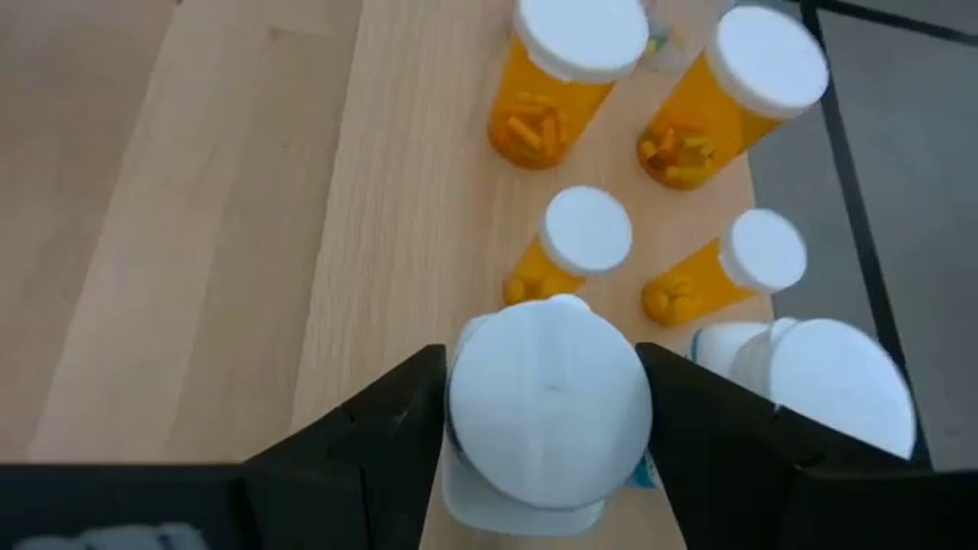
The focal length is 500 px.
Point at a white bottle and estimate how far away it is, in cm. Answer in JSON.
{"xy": [810, 364], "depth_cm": 11.7}
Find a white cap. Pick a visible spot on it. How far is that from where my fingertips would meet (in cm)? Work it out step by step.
Where the fingertips would meet: pixel (539, 361), depth: about 10.9 cm
White cap: pixel (766, 58), depth: about 17.5 cm
Forward = object depth - fingertip depth = 17.5 - 10.9 = 6.6 cm
Right of the fingertips: about 8.7 cm
Down from the fingertips: about -9.6 cm
Total distance = sqrt(forward^2 + right^2 + down^2) = sqrt(6.6^2 + 8.7^2 + (-9.6)^2) = 14.5 cm
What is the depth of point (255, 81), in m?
0.254
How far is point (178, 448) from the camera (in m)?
0.195
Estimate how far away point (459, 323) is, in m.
0.189
